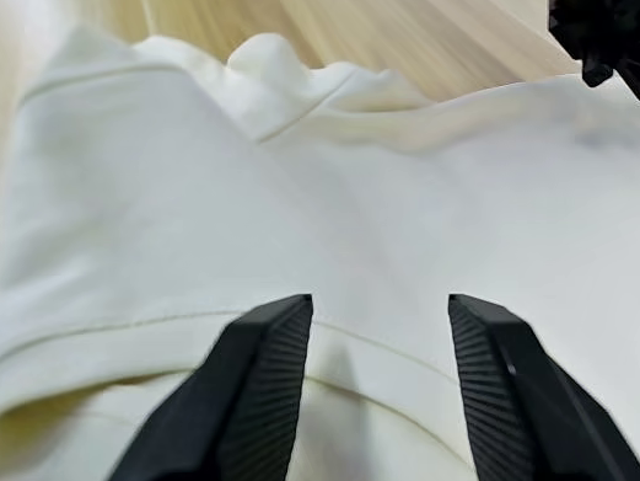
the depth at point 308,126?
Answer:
23.5 centimeters
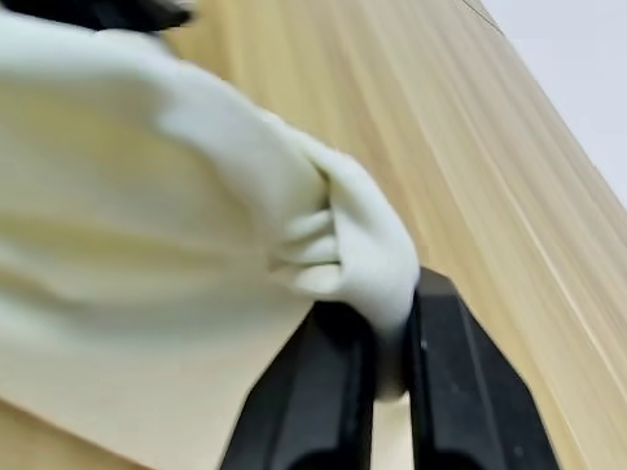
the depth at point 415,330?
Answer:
6.4 centimeters
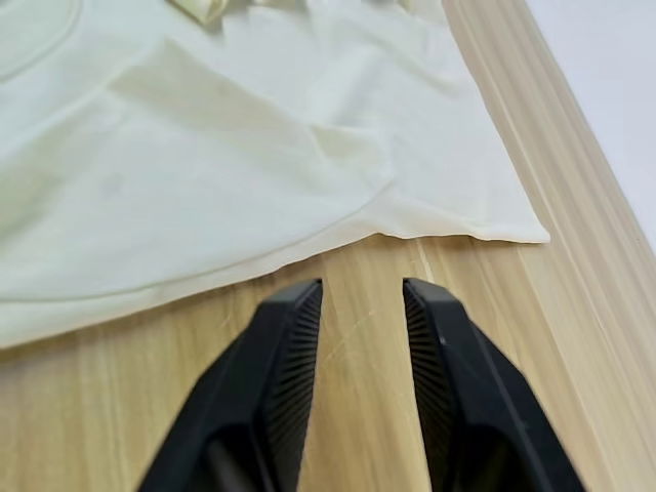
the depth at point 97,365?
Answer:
10.8 centimeters
